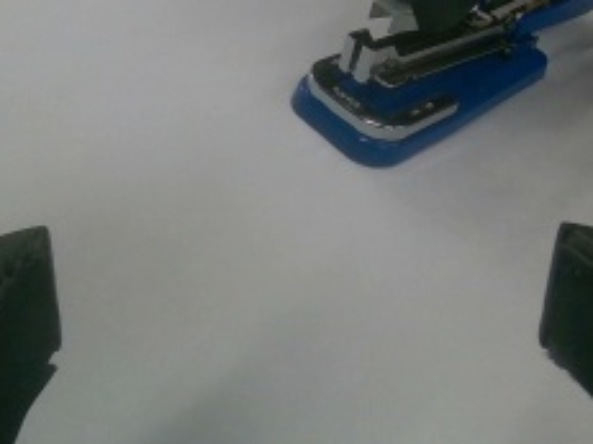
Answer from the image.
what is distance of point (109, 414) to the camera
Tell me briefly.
0.145 metres.
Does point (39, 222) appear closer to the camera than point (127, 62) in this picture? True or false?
true
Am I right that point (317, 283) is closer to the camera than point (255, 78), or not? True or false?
true
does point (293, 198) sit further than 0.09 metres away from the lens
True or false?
true
